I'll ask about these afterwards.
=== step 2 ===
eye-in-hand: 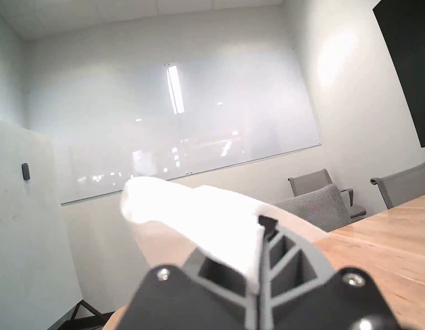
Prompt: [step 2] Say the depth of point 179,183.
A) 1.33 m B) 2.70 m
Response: B

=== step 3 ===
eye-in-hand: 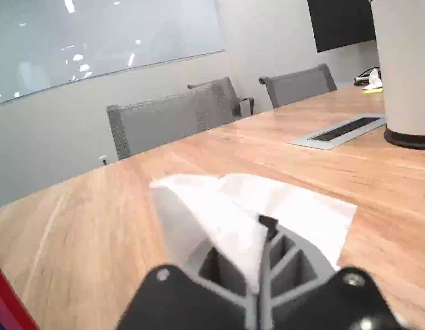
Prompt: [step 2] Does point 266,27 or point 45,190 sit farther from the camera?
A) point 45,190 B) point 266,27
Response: B

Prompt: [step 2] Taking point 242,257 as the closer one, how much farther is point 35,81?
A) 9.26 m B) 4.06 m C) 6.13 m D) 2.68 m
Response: D

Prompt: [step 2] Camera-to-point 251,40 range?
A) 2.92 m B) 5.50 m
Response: A

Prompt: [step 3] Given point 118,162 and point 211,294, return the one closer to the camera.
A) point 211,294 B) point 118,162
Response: A

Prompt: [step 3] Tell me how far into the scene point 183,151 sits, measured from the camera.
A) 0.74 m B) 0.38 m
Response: A

